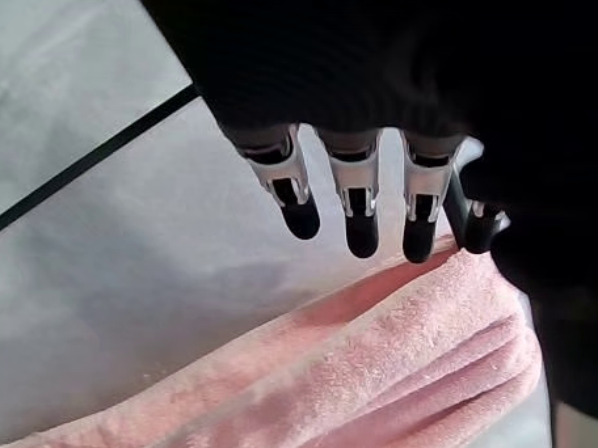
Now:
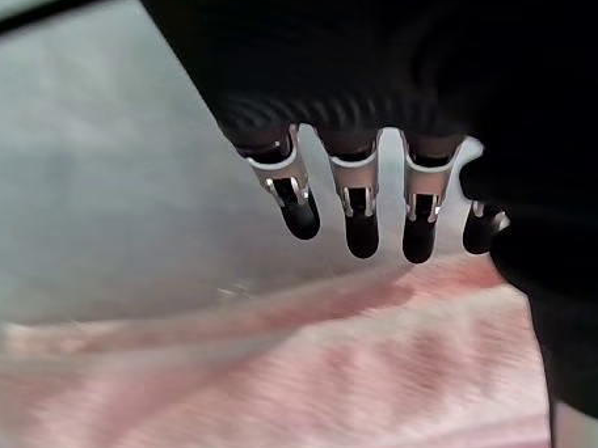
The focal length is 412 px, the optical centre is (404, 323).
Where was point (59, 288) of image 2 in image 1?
[30, 406]
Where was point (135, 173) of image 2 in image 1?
[49, 316]
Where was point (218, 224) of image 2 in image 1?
[123, 326]
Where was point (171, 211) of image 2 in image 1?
[86, 330]
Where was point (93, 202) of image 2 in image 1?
[29, 344]
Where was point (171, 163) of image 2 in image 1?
[71, 301]
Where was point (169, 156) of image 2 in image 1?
[68, 297]
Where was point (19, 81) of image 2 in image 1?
out of view
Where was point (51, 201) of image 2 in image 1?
out of view
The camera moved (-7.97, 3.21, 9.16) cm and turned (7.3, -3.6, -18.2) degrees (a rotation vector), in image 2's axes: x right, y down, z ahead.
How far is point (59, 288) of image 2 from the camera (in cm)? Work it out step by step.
Same point in image 1: (30, 406)
Lens distortion: small
Without the rotation = (30, 406) rotated by (-7.3, 3.6, 18.2) degrees = (55, 341)
Disparity in y = 341 - 288 = 53 px
Pixels from centre = 341 - 323 = 18 px
Depth = (focal length * move down - pixels from centre * move ahead) / disparity = (412 * 3.21 - 18 * 9.16) / 53 = (1322.52 - 164.88) / 53 = 1157.64 / 53 = 21.8 cm
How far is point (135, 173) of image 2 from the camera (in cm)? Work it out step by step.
Same point in image 1: (49, 316)
Lens distortion: small
Without the rotation = (49, 316) rotated by (-7.3, 3.6, 18.2) degrees = (105, 266)
Disparity in y = 266 - 173 = 93 px
Pixels from centre = 266 - 323 = -57 px
Depth = (focal length * move down - pixels from centre * move ahead) / disparity = (412 * 3.21 - (-57) * 9.16) / 93 = (1322.52 - (-522.12)) / 93 = 1844.64 / 93 = 19.8 cm
